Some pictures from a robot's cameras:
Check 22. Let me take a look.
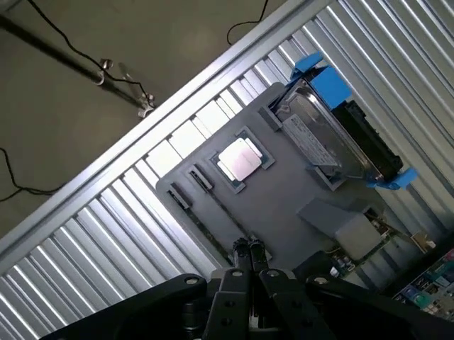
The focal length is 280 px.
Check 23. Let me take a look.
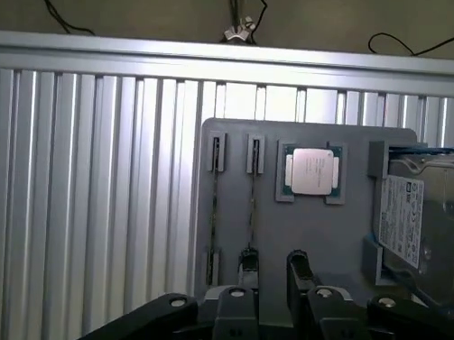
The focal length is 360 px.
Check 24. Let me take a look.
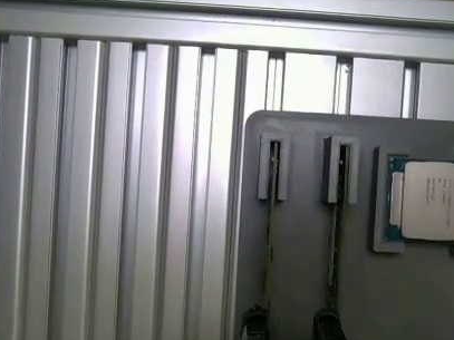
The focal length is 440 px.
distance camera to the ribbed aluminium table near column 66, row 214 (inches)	10.3
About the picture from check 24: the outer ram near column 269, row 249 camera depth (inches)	9.3
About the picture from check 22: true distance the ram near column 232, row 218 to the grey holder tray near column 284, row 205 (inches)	2.6
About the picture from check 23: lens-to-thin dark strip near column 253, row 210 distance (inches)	13.3
